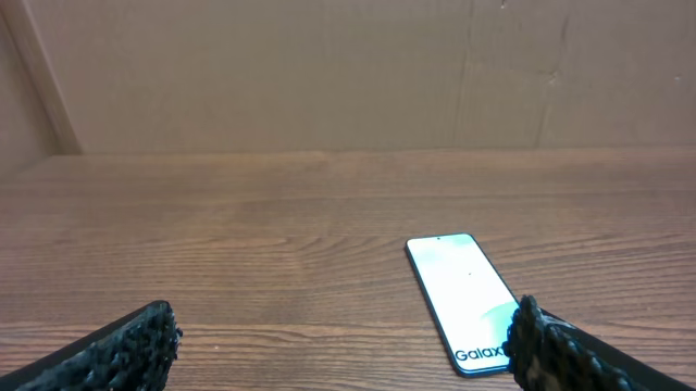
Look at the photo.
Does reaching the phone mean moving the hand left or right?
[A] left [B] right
B
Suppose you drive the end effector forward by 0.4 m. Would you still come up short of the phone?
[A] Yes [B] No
B
